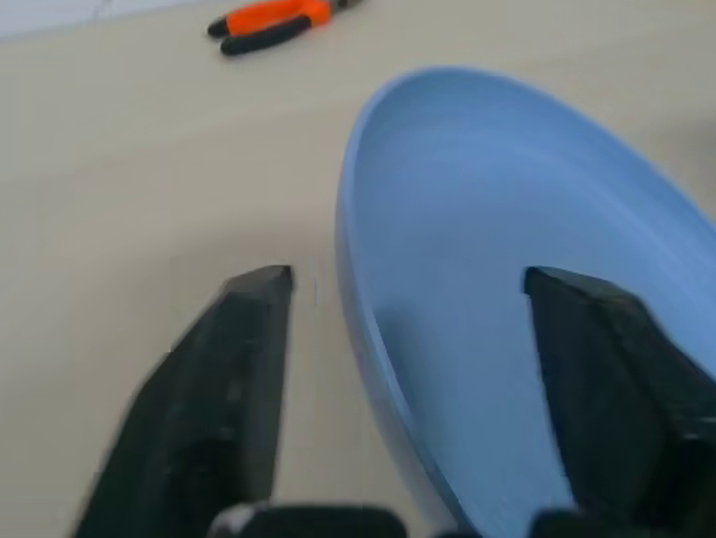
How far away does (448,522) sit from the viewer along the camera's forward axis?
0.314 feet

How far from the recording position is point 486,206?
19.4cm

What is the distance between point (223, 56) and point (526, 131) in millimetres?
309

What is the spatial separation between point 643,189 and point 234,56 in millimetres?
317

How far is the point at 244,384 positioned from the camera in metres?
0.071

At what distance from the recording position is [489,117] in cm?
20.8

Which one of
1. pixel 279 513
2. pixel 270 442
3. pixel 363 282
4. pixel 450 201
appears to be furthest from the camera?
pixel 450 201

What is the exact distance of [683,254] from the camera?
23.2cm

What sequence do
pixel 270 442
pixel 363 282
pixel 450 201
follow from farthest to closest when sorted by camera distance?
1. pixel 450 201
2. pixel 363 282
3. pixel 270 442

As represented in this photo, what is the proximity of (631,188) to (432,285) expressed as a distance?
129 mm

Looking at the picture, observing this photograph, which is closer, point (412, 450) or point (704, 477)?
point (704, 477)

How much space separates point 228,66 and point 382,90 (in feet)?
1.011

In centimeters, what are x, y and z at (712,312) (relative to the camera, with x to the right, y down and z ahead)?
(13.7, 1.7, 22.6)

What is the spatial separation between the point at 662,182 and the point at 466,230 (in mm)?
111

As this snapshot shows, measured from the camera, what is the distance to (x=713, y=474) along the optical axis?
0.235ft

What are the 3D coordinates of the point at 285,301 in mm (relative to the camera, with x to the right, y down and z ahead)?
(-12, 5, 97)

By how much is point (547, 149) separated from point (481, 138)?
38mm

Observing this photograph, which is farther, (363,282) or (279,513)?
(363,282)

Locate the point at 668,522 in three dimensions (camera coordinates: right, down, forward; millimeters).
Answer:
(40, 33, 77)

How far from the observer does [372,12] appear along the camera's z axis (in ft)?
1.580

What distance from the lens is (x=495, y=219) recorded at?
19.3 cm

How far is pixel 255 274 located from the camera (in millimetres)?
96

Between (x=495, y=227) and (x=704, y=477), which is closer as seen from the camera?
(x=704, y=477)
